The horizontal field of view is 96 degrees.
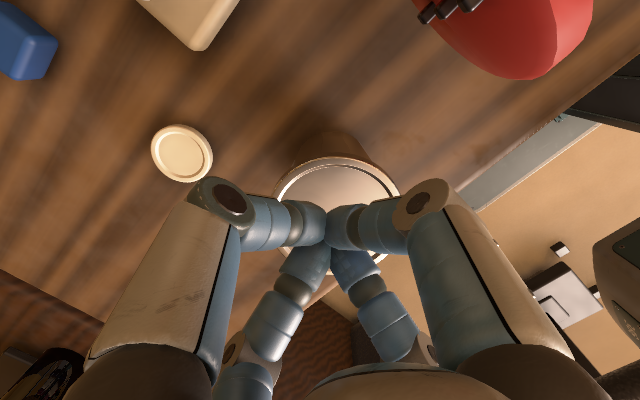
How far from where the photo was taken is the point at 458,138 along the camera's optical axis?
11.07 inches

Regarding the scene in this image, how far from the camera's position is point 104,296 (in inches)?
15.08

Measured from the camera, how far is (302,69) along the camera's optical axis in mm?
256

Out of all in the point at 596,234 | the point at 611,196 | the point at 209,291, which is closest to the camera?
the point at 209,291

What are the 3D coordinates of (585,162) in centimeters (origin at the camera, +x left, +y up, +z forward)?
(-100.3, 14.2, 109.9)

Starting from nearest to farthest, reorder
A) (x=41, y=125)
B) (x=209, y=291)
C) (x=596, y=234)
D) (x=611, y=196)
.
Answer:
(x=209, y=291) → (x=41, y=125) → (x=611, y=196) → (x=596, y=234)

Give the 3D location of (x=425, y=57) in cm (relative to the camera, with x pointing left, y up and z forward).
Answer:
(-9.1, 12.3, 25.0)

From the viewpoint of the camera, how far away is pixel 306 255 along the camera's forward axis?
0.460 ft

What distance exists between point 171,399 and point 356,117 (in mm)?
260

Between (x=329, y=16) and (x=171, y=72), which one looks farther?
(x=171, y=72)

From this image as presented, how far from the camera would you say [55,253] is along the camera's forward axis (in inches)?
13.86

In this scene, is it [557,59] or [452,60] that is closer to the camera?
[557,59]

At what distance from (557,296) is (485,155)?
137.8 centimetres

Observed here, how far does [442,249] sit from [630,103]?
28.47 inches

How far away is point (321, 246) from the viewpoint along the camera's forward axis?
5.64 inches

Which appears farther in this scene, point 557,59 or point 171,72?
point 171,72

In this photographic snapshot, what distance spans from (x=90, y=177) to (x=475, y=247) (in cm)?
36.8

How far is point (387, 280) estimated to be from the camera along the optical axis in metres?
1.376

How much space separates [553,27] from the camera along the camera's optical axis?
0.111m

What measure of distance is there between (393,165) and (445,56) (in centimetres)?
10.4

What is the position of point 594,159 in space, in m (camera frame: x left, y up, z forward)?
(-1.032, 0.152, 1.093)

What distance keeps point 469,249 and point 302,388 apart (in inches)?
44.40

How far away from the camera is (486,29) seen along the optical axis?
5.70 inches
